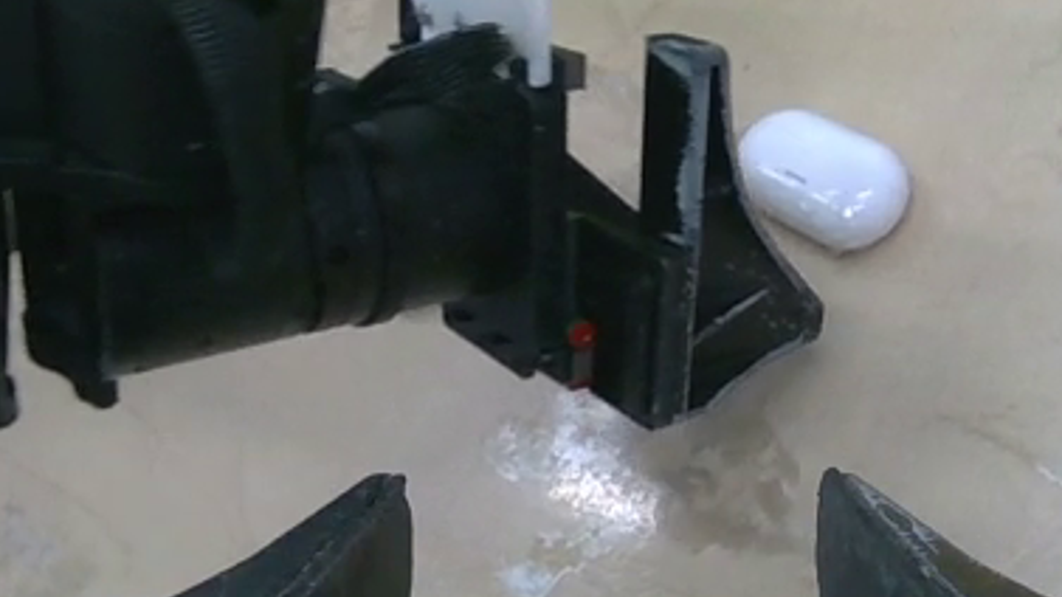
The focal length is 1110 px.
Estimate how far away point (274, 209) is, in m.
0.240
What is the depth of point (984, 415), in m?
0.343
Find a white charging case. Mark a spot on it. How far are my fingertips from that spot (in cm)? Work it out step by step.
Where the fingertips would meet: at (609, 497), depth ≈ 14.9 cm
White charging case: at (826, 178), depth ≈ 37.5 cm
Ahead = object depth − fingertip depth = 37.5 − 14.9 = 22.6 cm
Right of the fingertips ≈ 7.1 cm
Down from the fingertips ≈ -8.0 cm
Straight-line distance = √(ahead² + right² + down²) = √(22.6² + 7.1² + (-8.0)²) = 25.0 cm
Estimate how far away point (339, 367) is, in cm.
46.8
